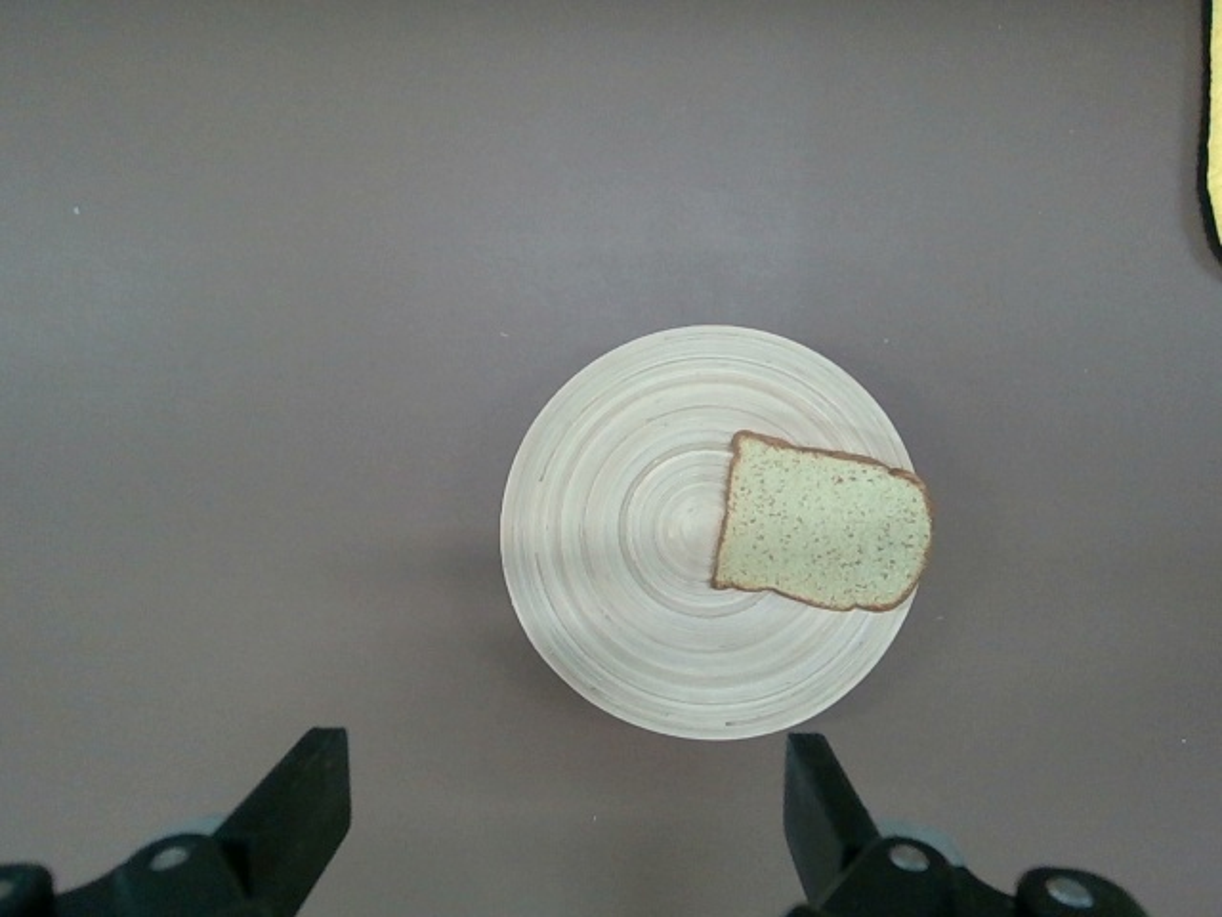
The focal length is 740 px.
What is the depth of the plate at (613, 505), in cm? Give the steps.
True span ≈ 29.8 cm
Edges: (700, 327), (712, 737)
Span in the image = √((712 - 700)² + (737 - 327)²) = 410 px
Depth = focal length · true span / span in the image = 740 · 29.8 / 410 = 53.8 cm
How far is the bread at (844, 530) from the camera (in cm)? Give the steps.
True span ≈ 13.8 cm
Edges: (726, 508), (928, 547)
Span in the image = √((928 - 726)² + (547 - 508)²) = 206 px
Depth = focal length · true span / span in the image = 740 · 13.8 / 206 = 49.6 cm
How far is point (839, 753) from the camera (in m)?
0.575
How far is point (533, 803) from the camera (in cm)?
59.0
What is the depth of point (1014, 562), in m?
0.550
